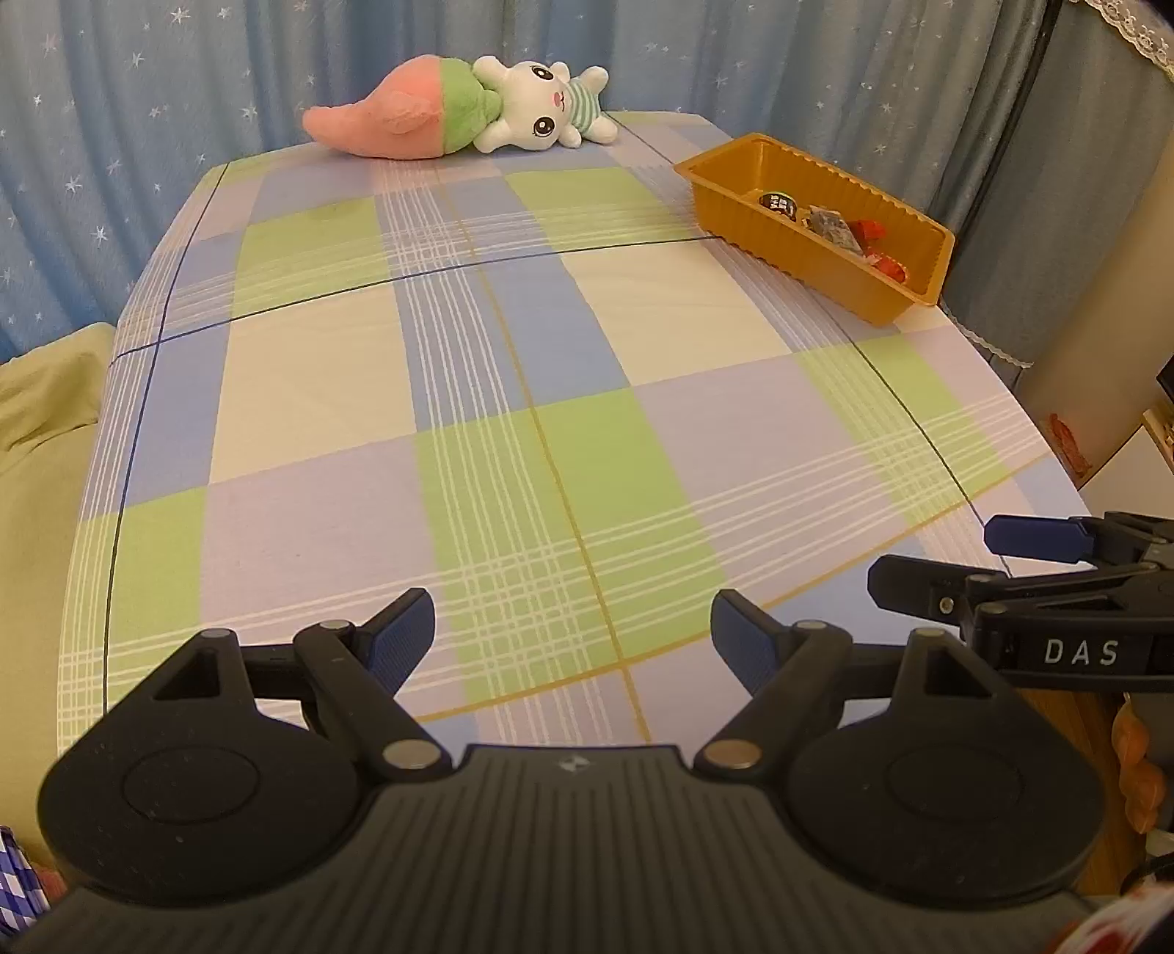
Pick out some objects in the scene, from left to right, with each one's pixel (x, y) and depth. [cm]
1. pink and green plush: [428, 106]; 49.3 cm
2. green cloth: [469, 107]; 51.8 cm
3. white plush toy: [542, 106]; 55.3 cm
4. orange plastic basket: [728, 180]; 52.8 cm
5. red snack packet: [866, 231]; 47.9 cm
6. red snack packet: [886, 264]; 47.0 cm

